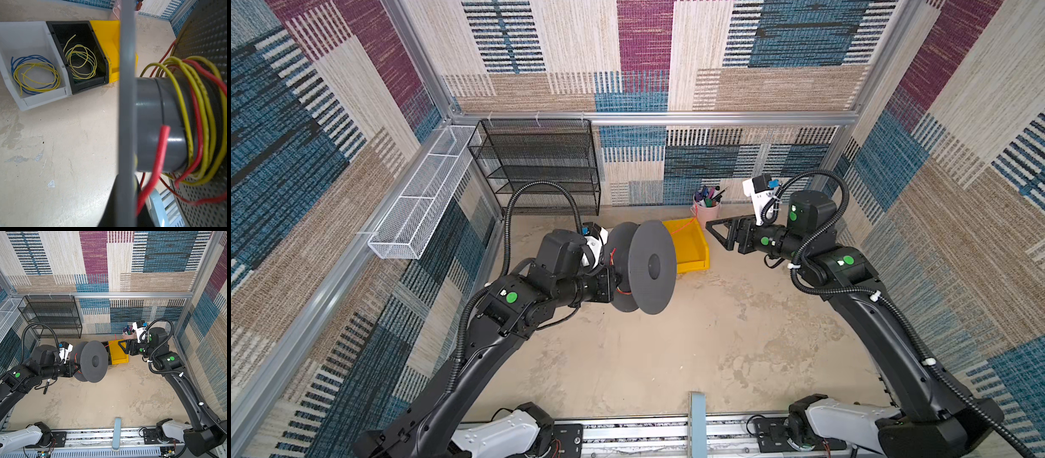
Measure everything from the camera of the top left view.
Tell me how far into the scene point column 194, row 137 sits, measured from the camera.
7.6cm.
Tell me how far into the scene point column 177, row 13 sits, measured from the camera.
68.0cm.
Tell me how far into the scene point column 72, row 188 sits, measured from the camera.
35.1cm.
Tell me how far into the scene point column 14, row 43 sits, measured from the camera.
35.0cm.
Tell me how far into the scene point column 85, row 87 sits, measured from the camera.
39.1cm.
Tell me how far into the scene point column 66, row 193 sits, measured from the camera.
34.4cm.
